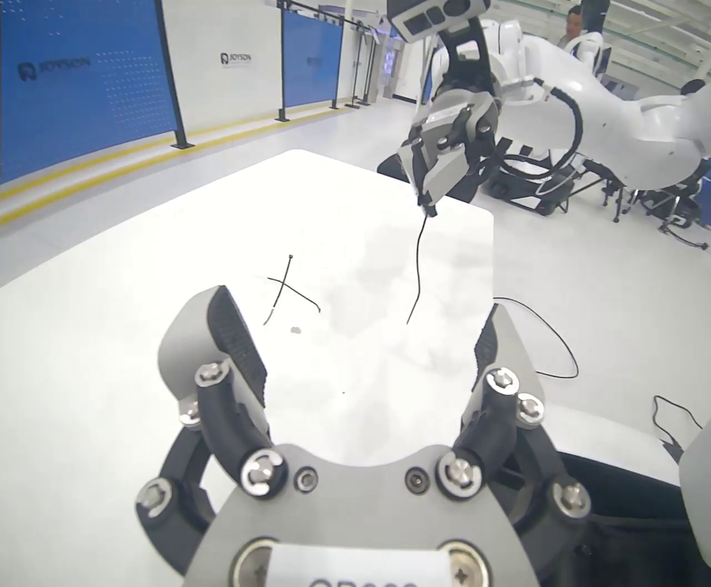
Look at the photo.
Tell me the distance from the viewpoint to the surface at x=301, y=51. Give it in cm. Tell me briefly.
Depth: 287.0cm.
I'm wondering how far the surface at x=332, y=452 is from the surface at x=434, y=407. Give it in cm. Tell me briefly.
Looks like 11.7cm.
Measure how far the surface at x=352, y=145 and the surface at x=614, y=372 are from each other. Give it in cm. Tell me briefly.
About 289.9cm apart.
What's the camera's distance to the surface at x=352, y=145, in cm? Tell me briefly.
Around 286.0cm.
